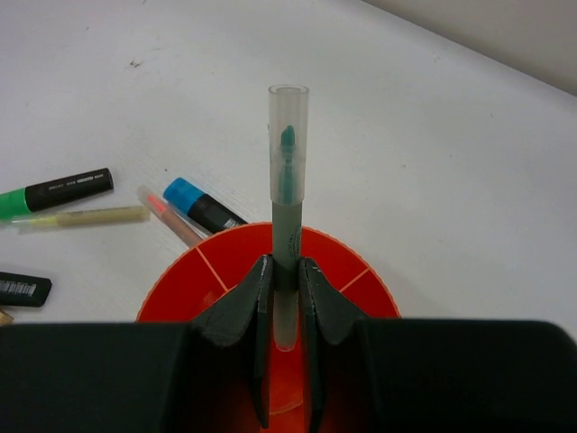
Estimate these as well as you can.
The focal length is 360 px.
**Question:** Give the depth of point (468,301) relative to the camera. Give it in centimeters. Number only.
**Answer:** 29.2

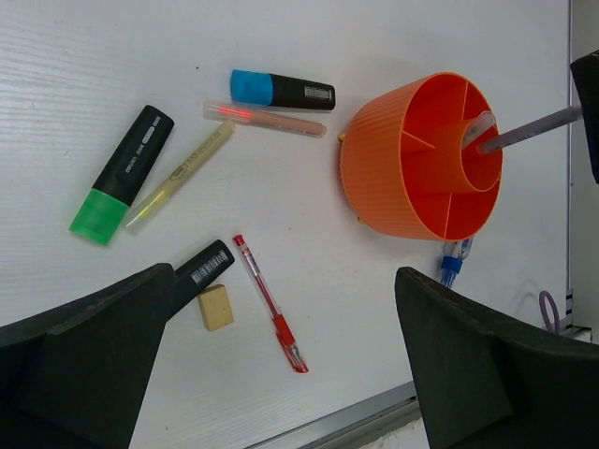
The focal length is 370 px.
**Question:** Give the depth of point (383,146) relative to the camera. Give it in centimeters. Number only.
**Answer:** 29.5

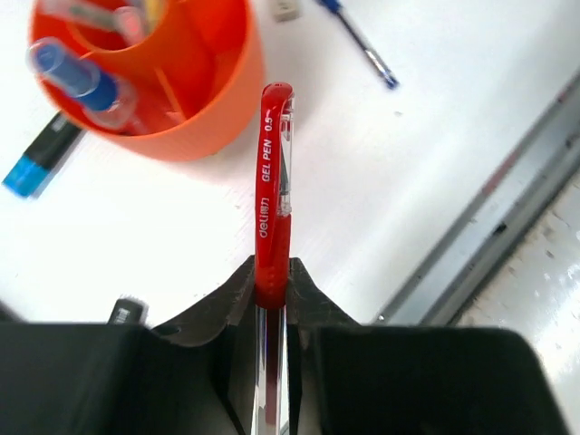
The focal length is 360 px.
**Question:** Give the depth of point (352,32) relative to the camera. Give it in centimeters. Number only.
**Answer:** 30.6

